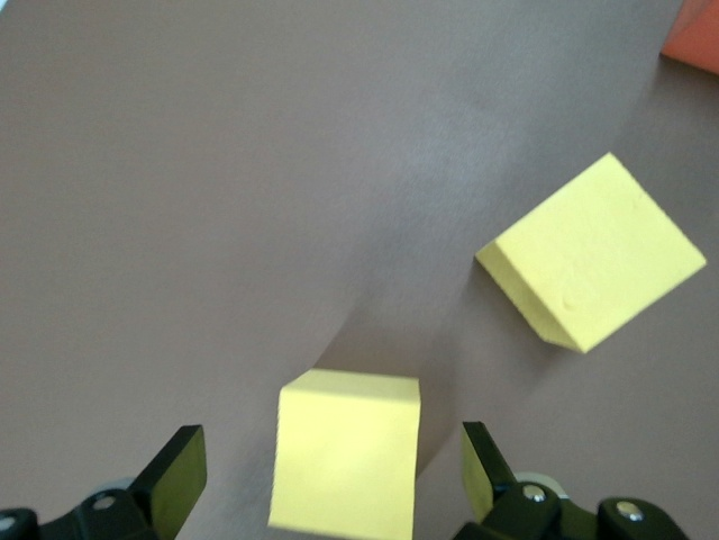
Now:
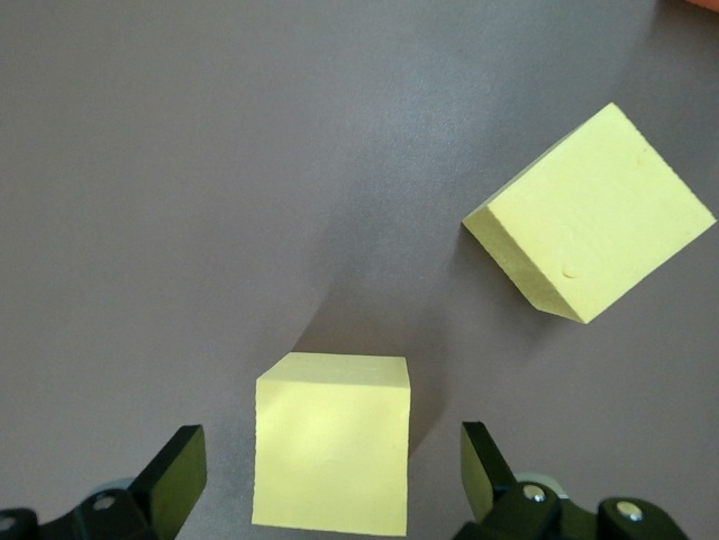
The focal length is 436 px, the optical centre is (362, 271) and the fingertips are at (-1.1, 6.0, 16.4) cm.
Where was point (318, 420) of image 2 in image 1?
[334, 430]
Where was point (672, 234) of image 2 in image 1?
[665, 272]
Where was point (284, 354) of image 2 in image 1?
[306, 370]
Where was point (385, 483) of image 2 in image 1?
[394, 490]
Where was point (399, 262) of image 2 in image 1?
[415, 290]
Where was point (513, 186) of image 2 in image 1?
[520, 224]
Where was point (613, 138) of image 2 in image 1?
[611, 185]
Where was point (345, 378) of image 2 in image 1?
[361, 392]
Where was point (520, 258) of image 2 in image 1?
[526, 289]
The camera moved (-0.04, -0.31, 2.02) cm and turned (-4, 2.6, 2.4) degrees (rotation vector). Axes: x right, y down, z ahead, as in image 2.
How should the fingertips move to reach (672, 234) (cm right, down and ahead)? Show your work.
In image 1: (665, 272)
Lens distortion: small
Corrected for the turn = (665, 272) rotated by (4, -2.6, -2.4) degrees = (637, 230)
Parallax in x = 637 − 672 = -35 px
Pixels from centre = 637 − 362 = 275 px
Depth = (focal length × move right − pixels from centre × move ahead) ÷ parallax = (436 × (-0.04) − 275 × 2.02) ÷ (-35) = (-17.44 − 555.5) ÷ (-35) = -572.94 ÷ (-35) = 16.4 cm
Right of the camera = (x − centre x) × depth ÷ focal length = (672 − 362) × 16.4 ÷ 436 = 11.7 cm
Down from the camera = (y − centre y) × depth ÷ focal length = (234 − 271) × 16.4 ÷ 436 = -1.4 cm
From the fingertips = (right, down, depth) − fingertips = (11.7, -1.4, 16.4) − (-1.1, 6.0, 16.4) = (12.8, -7.4, 0.0) cm
Between the fingers? no
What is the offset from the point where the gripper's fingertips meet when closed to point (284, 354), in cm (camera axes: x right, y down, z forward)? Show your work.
In image 1: (306, 370)
Lens distortion: small, but the point shifts too little to triangulate reliably
Depth by eye ≈ 23.3 cm
Right of the camera = (x − centre x) × depth ÷ focal length = (284 − 362) × 23.3 ÷ 436 = -4.2 cm
Down from the camera = (y − centre y) × depth ÷ focal length = (354 − 271) × 23.3 ÷ 436 = 4.4 cm
From the fingertips = (right, down, depth) − fingertips = (-4.2, 4.4, 23.3) − (-1.1, 6.0, 16.4) = (-3.1, -1.6, 6.9) cm
Between the fingers? no
